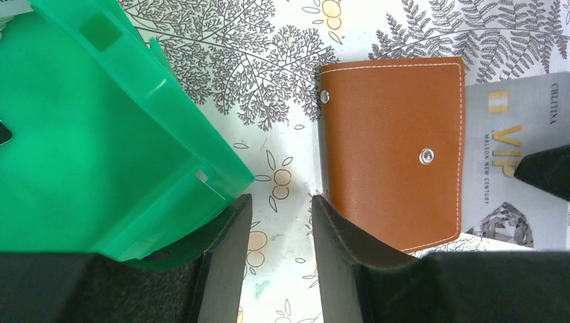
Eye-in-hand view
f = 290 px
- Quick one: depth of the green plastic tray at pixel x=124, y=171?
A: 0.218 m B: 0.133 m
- B
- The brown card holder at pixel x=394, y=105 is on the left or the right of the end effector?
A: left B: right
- B
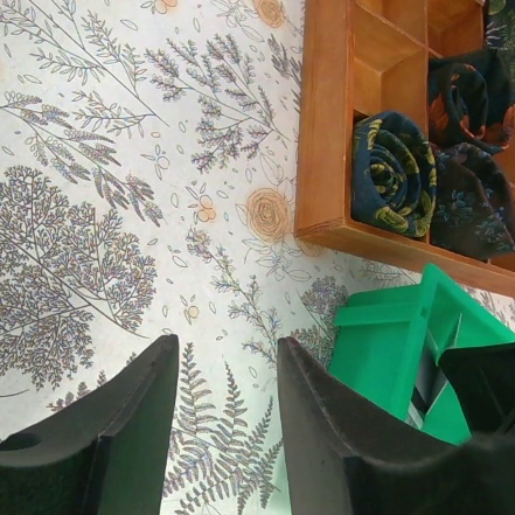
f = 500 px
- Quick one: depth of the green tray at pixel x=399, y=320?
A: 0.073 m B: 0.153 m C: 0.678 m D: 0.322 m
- D
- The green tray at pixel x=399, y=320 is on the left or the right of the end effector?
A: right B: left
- A
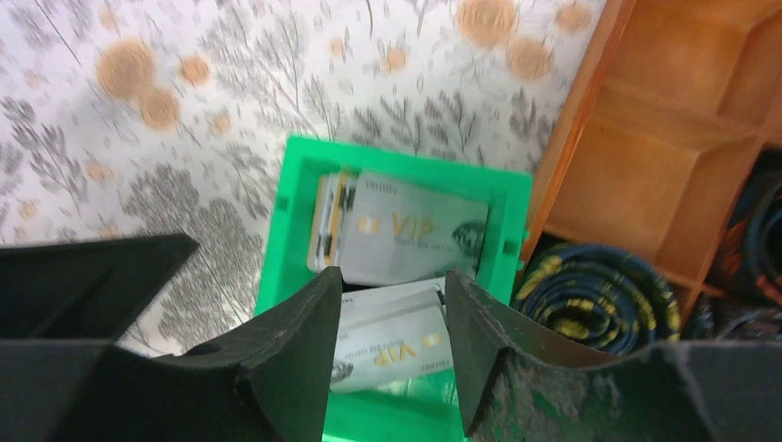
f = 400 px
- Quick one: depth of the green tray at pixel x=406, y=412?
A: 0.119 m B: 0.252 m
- B
